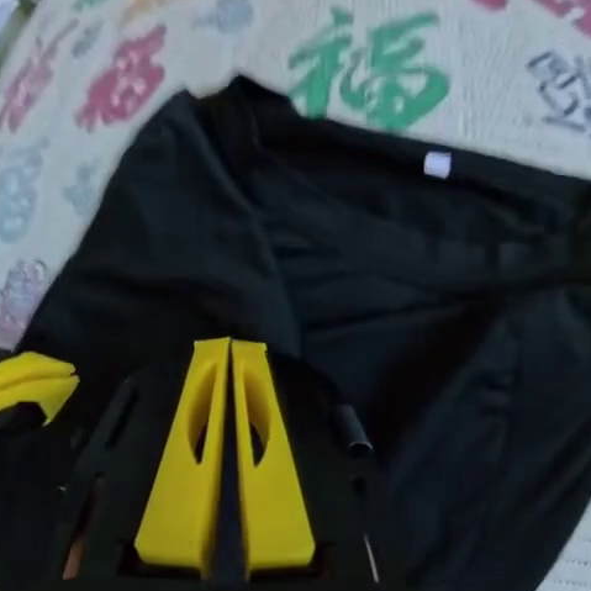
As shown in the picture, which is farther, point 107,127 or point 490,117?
point 107,127

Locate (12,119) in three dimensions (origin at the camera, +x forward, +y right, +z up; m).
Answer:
(0.418, -0.440, 0.316)

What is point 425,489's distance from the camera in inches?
6.02

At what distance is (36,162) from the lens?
347mm

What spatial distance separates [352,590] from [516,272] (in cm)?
16.5

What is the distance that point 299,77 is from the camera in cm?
22.6

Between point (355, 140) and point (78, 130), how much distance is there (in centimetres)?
31.7

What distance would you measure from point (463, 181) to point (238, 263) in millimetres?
132

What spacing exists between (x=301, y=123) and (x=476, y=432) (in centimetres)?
18.7

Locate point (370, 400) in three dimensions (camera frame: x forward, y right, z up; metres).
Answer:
(0.171, 0.039, -0.052)

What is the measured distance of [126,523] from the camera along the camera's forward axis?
0.172 feet

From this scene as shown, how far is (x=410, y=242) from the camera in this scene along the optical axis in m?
0.179

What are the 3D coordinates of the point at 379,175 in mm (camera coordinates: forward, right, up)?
(186, 46, 65)

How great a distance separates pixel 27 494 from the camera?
254 millimetres

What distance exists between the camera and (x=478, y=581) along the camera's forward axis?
131mm

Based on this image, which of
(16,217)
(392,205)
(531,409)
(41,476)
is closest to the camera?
(531,409)

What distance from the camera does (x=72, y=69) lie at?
0.367 metres

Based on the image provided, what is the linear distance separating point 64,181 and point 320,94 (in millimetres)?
271

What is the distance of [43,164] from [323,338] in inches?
15.48

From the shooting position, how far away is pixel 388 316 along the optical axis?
0.176 metres

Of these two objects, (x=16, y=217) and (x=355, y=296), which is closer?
(x=355, y=296)

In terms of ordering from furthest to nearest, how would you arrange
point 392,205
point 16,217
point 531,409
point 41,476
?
point 16,217 > point 41,476 > point 392,205 > point 531,409

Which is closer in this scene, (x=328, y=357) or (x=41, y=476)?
(x=328, y=357)
